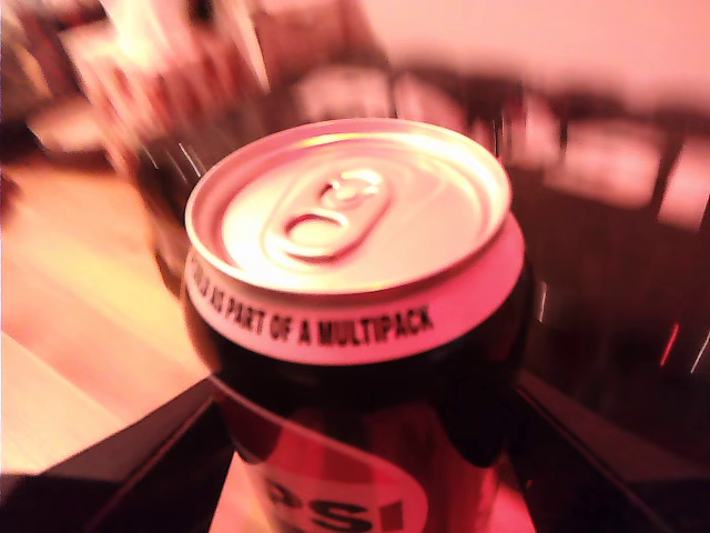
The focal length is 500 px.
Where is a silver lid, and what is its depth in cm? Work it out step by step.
Location: (353, 205)
Edge pixels: (188, 206), (508, 206)
Apparent size = 508 − 188 = 320 px
Actual size ≈ 5.4 cm
Distance = focal length × actual size / apparent size = 500 × 5.4 / 320 = 8.4 cm
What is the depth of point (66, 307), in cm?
37.6
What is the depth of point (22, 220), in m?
0.47
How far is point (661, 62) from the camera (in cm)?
35.7
